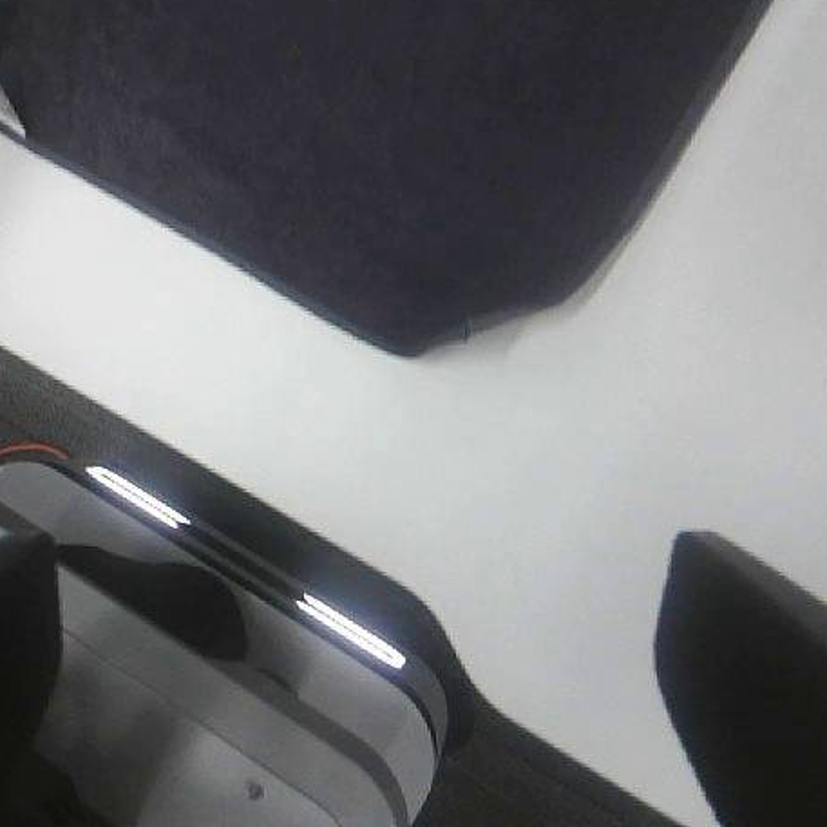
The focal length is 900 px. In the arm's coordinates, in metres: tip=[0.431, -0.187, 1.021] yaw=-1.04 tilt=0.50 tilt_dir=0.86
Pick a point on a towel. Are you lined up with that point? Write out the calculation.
Towel: at (377, 122)
Where the gripper would land: (453, 500)
Error right in the image: about -0.034 m
Error up in the image: about 0.171 m
Image right, in the arm's axes = (cos(yaw), sin(yaw)) = (cos(-1.04), sin(-1.04)) = (0.506, -0.862)
Image up, in the arm's axes = (-sin(yaw), cos(yaw)) = (0.862, 0.506)
Move = error right * image right + error up * image up = -0.034 * (0.506, -0.862) + 0.171 * (0.862, 0.506) = (0.130, 0.116) m
Target = tip + move = (0.431, -0.187) + (0.130, 0.116) = (0.561, -0.071) m
Distance to move = sqrt(0.130^2 + 0.116^2) = 0.174 m
Lined up (within 0.02 m)? 0.174 >= 0.02, so no
